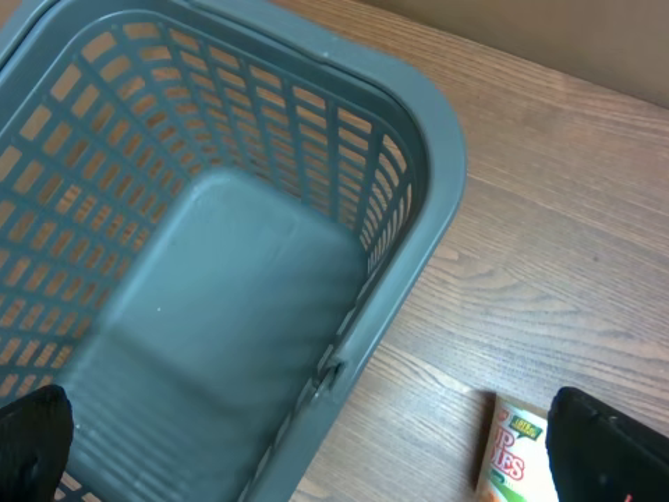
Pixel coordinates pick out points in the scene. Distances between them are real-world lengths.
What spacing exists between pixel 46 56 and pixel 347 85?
0.619 ft

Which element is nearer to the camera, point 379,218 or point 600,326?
point 379,218

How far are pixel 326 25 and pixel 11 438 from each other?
615 mm

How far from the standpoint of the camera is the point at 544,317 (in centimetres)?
49.1

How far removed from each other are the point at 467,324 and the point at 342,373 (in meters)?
0.32

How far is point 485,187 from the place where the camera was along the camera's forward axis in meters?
0.53

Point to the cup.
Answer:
[519,453]

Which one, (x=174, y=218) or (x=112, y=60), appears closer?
(x=112, y=60)

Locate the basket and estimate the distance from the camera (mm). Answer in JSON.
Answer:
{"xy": [204, 209], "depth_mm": 519}

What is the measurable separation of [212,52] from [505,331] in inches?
15.35

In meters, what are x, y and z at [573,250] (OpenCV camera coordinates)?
(0.258, -0.001, 0.507)

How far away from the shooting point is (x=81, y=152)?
1.161 ft

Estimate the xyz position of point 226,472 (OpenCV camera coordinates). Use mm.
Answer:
(-110, 224, 449)

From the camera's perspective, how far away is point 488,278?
503 millimetres

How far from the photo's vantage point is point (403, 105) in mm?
244

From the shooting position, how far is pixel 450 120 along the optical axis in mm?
240

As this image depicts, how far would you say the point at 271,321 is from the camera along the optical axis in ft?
1.59

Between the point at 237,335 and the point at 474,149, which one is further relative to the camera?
the point at 474,149

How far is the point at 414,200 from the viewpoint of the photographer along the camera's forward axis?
0.811ft
